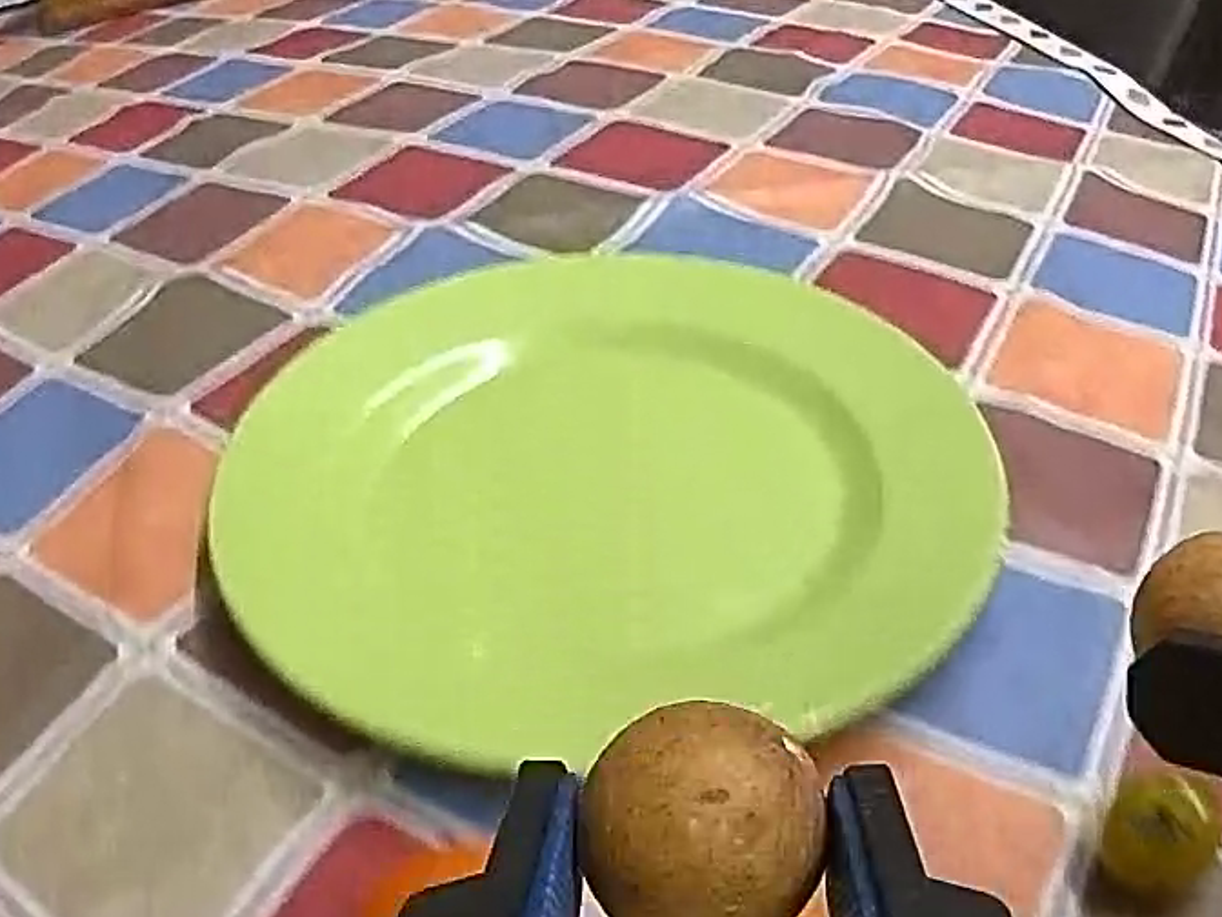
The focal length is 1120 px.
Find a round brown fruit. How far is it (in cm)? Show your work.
Pixel: (701, 826)
Edges: (580, 832), (824, 832)
Size in the image = 824 − 580 = 244 px
Actual size ≈ 2.5 cm
Distance = focal length × actual size / size in the image = 1120 × 2.5 / 244 = 11.5 cm
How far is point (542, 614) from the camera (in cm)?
28.0
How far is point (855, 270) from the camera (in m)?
0.432
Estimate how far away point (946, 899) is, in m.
0.096
